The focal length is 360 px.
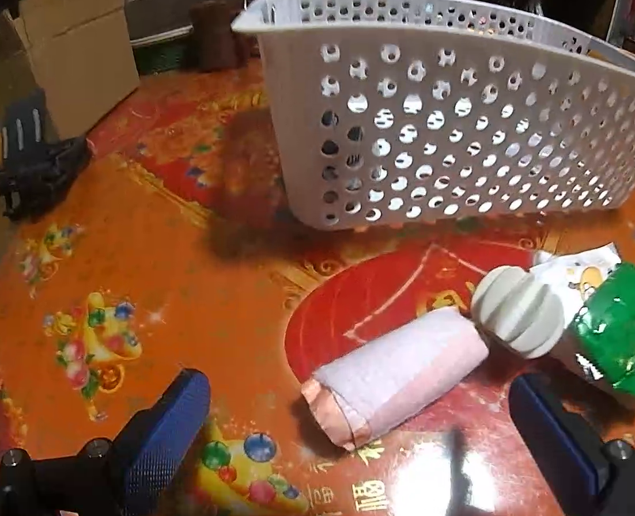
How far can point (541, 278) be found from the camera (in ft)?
0.487

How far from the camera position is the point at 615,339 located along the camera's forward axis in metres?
0.113

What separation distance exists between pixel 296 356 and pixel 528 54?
0.174 m

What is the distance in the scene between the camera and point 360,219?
0.645ft

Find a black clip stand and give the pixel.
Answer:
(32, 155)

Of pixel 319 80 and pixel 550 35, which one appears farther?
pixel 550 35

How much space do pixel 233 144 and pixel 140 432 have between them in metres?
0.271

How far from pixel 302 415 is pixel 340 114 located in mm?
130

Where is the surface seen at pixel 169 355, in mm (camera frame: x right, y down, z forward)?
(-76, 48, 165)

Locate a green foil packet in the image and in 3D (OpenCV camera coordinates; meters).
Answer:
[628, 334], at (0.140, 0.034, 0.112)

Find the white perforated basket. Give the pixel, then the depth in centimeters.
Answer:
[456,131], 15.4 centimeters

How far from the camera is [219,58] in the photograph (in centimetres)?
45.8

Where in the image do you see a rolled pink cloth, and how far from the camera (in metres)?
(398,375), 0.121 metres

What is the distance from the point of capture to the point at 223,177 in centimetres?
26.7

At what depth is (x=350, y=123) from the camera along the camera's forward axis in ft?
0.482

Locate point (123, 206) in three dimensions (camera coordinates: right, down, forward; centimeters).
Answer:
(-15.7, -4.2, 25.3)

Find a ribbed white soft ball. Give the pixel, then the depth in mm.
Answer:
(517, 311), 122 mm

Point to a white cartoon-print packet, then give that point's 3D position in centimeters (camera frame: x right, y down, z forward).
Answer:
(579, 266), at (13.3, 0.3, 14.5)

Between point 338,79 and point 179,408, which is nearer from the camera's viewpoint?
point 179,408

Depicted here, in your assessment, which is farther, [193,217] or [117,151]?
[117,151]

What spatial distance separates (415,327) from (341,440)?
53 millimetres

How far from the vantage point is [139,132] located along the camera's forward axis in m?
0.347

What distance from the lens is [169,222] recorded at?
0.235 metres
